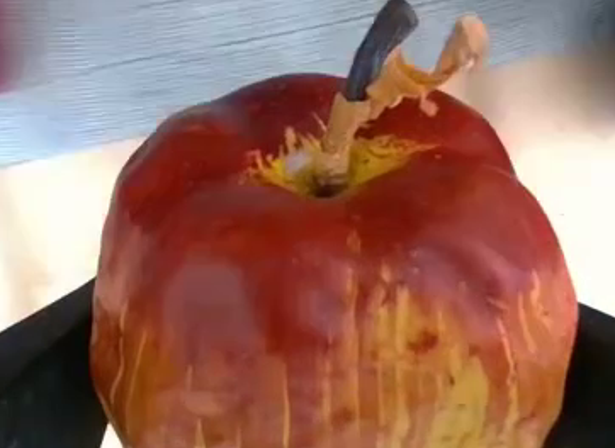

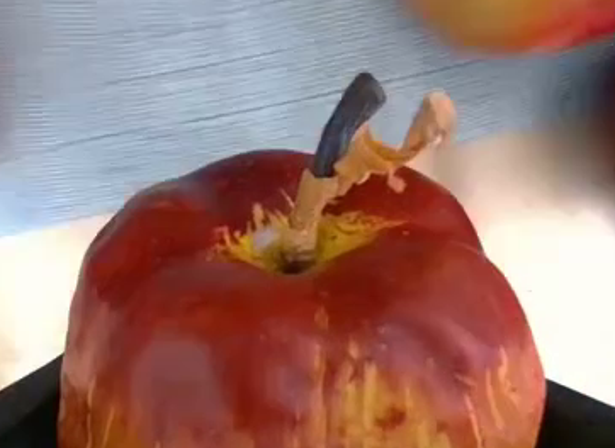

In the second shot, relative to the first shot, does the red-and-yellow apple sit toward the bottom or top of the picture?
bottom
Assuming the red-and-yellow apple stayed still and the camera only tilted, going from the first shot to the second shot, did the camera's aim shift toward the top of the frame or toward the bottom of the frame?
toward the top of the frame
